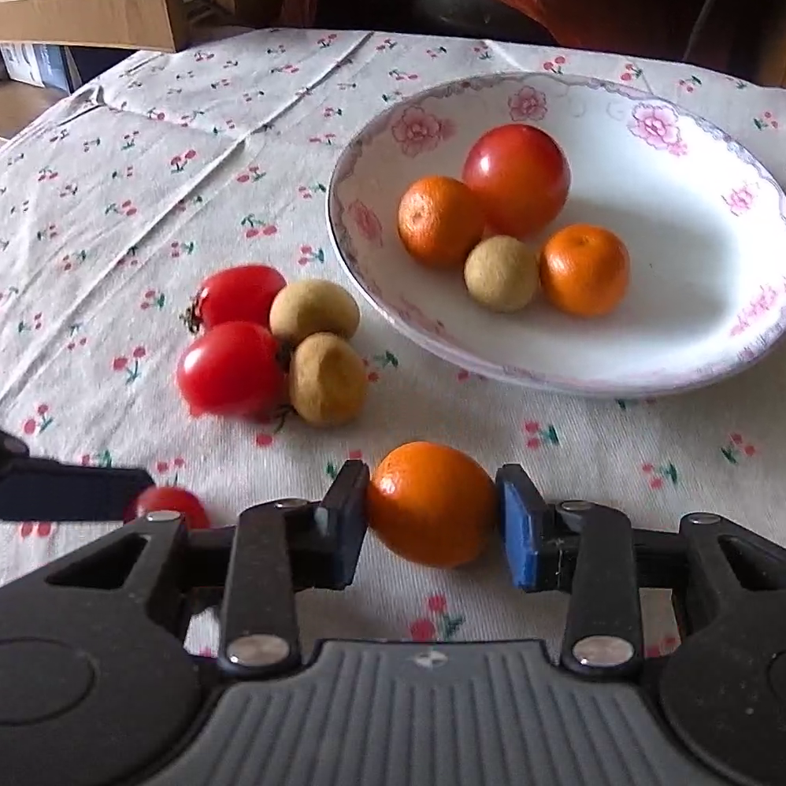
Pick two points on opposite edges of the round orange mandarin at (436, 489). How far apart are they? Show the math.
Physical size ≈ 2.9 cm
Endpoints: (419, 564), (447, 445)
Apparent size = √((447 − 419)² + (564 − 445)²) = 122 px
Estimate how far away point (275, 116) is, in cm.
30.2
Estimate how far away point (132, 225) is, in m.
0.249
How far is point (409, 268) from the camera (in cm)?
20.8
